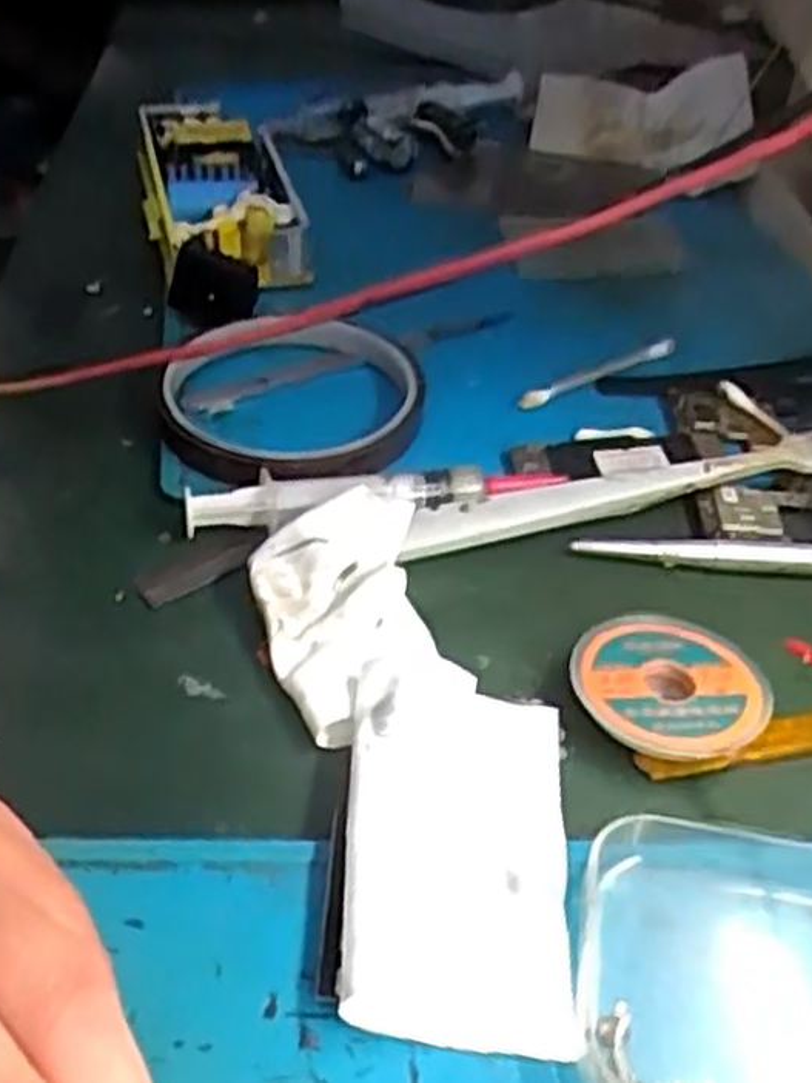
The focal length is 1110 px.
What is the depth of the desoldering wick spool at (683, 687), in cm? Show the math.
Edge pixels: (571, 687), (771, 688)
True size ≈ 4.9 cm
Apparent size = sqrt((771 - 571)^2 + (688 - 687)^2) = 200 px
Depth = focal length * true size / apparent size = 1110 * 4.9 / 200 = 27.2 cm
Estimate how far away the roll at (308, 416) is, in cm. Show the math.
Edge pixels: (160, 414), (425, 389)
True size ≈ 8.5 cm
Apparent size = sqrt((425 - 160)^2 + (414 - 389)^2) = 266 px
Depth = focal length * true size / apparent size = 1110 * 8.5 / 266 = 35.5 cm
